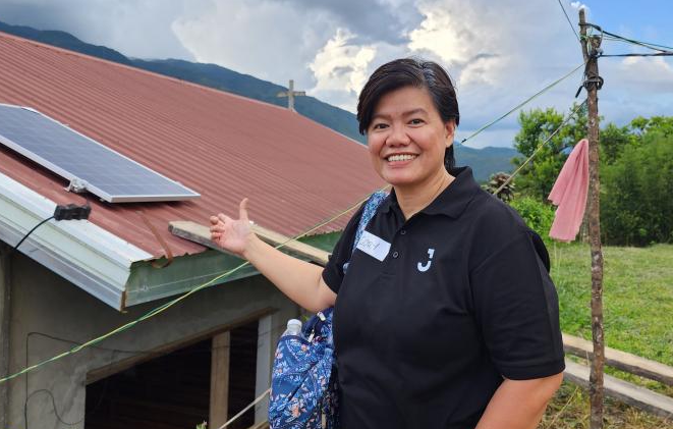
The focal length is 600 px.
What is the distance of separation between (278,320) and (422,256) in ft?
15.5

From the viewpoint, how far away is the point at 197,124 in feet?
25.6

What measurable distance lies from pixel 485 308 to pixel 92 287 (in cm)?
199

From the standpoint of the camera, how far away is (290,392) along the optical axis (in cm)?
193

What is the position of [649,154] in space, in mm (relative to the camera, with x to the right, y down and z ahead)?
(14562, -2799, 28709)

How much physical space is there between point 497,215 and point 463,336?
33cm

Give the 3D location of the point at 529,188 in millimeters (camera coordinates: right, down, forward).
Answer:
(11535, -1578, 36454)

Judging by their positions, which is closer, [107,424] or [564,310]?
[107,424]

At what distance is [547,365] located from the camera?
149 centimetres

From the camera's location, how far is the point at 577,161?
4928 millimetres

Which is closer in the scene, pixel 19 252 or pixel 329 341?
pixel 329 341

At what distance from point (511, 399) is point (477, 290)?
11.3 inches

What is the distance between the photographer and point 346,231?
7.04 ft

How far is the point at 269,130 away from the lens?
10613 millimetres

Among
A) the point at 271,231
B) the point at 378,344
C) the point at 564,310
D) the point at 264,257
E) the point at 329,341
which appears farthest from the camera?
the point at 564,310

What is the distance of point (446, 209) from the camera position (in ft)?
5.65

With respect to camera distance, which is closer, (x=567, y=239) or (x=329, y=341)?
(x=329, y=341)

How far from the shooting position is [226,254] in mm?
3573

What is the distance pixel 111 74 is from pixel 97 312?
5.57m

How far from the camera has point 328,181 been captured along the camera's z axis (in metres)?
8.23

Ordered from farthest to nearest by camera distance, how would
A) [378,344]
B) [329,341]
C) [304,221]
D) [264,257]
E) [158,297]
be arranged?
1. [304,221]
2. [158,297]
3. [264,257]
4. [329,341]
5. [378,344]

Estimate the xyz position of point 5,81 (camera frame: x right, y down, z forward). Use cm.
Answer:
(-294, -118, 524)

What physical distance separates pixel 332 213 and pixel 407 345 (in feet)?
15.2
